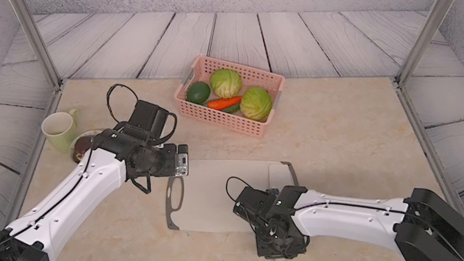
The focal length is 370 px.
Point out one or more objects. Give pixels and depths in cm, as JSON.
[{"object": "white cutting board grey rim", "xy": [217, 184], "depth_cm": 75.0}, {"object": "green avocado", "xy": [197, 92], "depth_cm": 114.4}, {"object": "pink plastic basket", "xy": [203, 67], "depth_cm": 122.1}, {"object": "orange carrot", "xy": [218, 105], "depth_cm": 112.9}]
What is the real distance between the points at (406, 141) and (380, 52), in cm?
30.5
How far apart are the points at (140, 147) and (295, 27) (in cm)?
70.5
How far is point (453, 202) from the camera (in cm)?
99.5
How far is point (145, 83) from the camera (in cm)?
124.2
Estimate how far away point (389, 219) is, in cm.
49.3
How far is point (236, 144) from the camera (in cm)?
107.3
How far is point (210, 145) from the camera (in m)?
1.075
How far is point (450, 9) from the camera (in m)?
1.032
